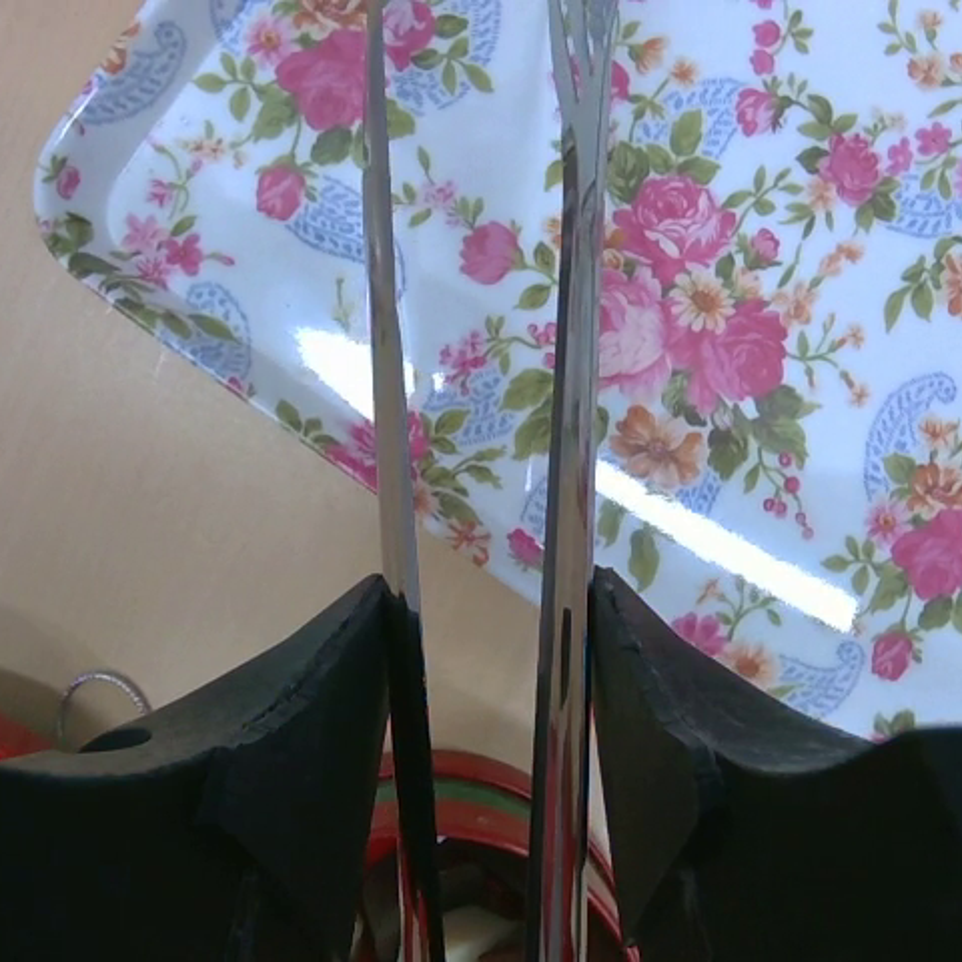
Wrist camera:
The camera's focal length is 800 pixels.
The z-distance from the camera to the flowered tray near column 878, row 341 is 21.0 cm.
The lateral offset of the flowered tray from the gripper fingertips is 10.2 cm right.
